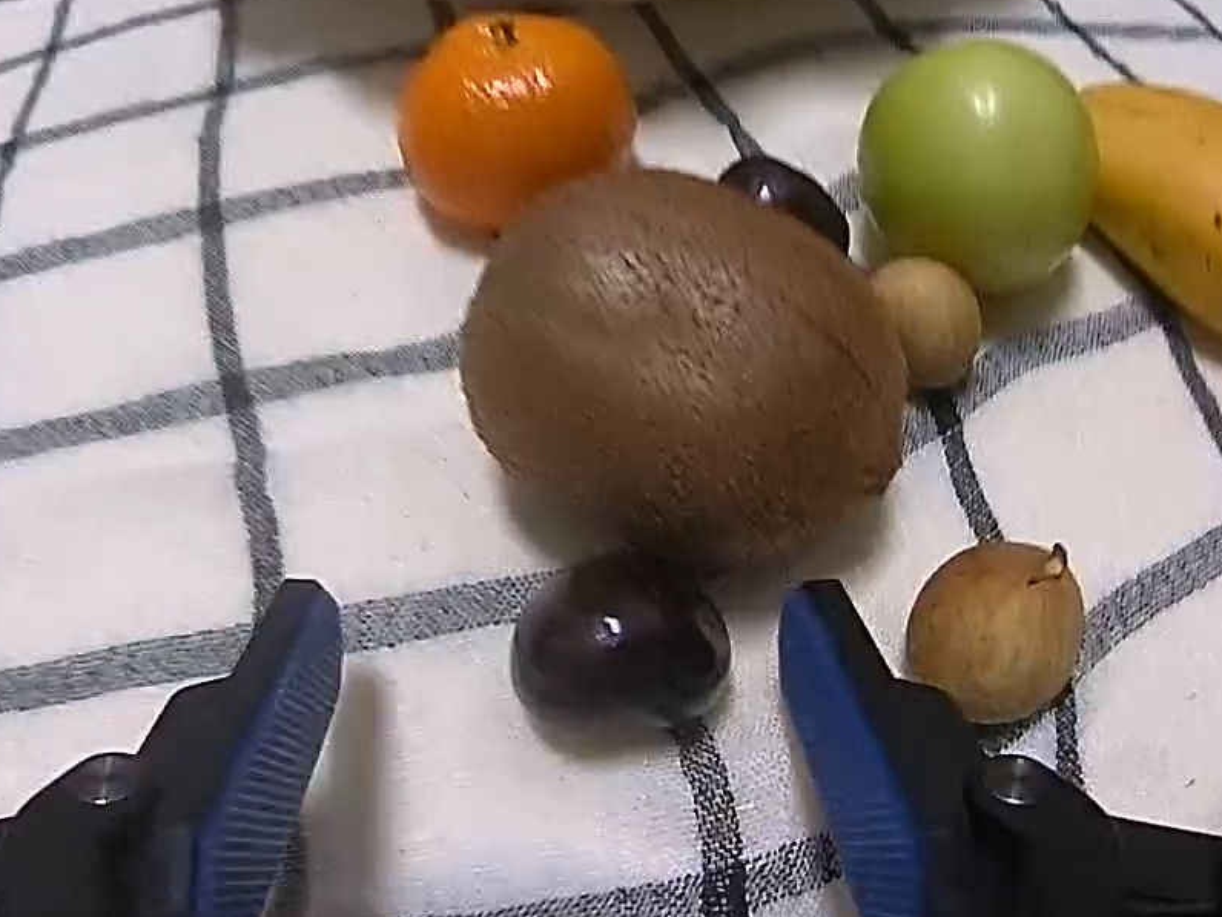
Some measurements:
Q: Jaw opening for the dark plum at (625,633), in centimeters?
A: approx. 2.8 cm
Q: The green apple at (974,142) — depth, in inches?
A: approx. 5.9 in
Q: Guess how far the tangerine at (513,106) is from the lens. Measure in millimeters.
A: approx. 171 mm
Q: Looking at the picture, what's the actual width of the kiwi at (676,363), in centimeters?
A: approx. 6.3 cm
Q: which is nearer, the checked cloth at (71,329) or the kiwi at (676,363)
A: the kiwi
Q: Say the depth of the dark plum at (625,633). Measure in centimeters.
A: approx. 11.5 cm
